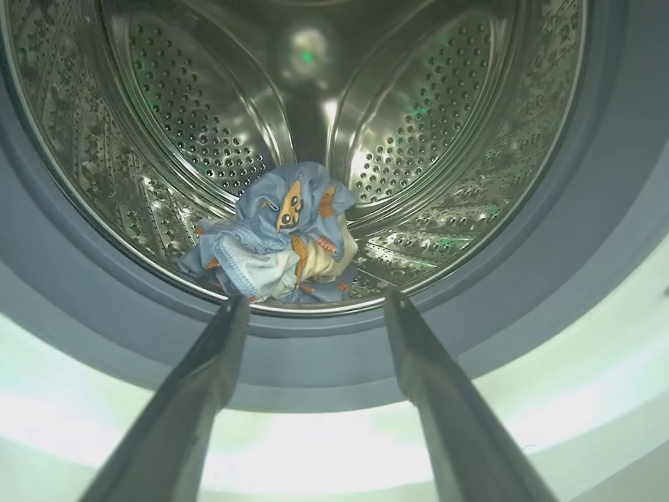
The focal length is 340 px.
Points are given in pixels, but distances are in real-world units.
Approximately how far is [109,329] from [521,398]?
249 millimetres

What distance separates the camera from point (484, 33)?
1.256 feet

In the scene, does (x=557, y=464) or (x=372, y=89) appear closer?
(x=557, y=464)

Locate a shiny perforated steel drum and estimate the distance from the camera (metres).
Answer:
(408, 125), 0.453 metres

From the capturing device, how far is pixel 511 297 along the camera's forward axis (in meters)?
0.20

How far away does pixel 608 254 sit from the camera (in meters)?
0.16

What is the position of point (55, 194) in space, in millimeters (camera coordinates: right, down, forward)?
(-157, -31, 182)

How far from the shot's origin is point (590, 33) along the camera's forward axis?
165 millimetres

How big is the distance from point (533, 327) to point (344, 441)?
14.7cm

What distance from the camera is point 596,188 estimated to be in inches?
6.53

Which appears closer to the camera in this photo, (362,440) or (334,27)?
(362,440)

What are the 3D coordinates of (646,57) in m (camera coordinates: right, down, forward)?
(0.130, -0.081, 0.137)

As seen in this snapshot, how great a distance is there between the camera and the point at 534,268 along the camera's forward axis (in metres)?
0.19

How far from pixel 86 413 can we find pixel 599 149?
1.039ft

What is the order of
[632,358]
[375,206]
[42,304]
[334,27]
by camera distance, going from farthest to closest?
[375,206], [334,27], [632,358], [42,304]

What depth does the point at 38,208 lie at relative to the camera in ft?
0.55

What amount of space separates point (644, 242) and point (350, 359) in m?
0.16

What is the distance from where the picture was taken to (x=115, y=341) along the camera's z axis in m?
0.17
